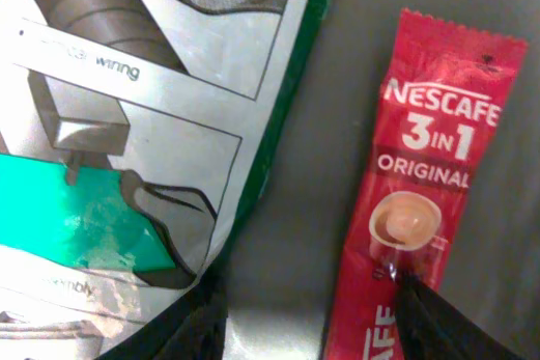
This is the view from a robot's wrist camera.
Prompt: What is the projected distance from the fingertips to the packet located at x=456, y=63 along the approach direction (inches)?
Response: 0.3 in.

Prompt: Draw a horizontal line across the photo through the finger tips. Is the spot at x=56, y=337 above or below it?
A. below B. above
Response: A

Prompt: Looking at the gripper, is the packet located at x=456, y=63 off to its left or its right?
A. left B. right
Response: B

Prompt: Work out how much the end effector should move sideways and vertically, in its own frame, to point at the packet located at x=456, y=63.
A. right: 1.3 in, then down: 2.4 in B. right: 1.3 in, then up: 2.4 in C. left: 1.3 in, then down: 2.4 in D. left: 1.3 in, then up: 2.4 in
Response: B

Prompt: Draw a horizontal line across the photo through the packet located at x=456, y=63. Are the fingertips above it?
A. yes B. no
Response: B

